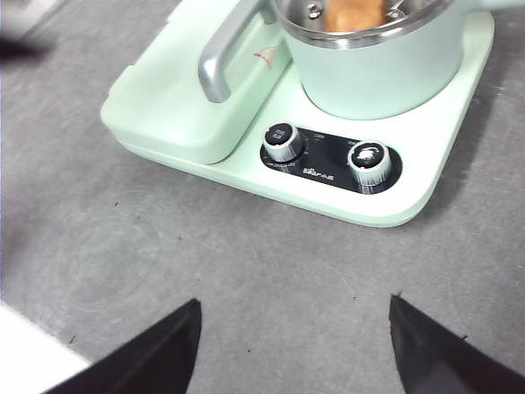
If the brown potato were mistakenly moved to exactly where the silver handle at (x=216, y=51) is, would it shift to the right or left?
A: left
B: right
A
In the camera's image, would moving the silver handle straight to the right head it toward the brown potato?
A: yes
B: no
A
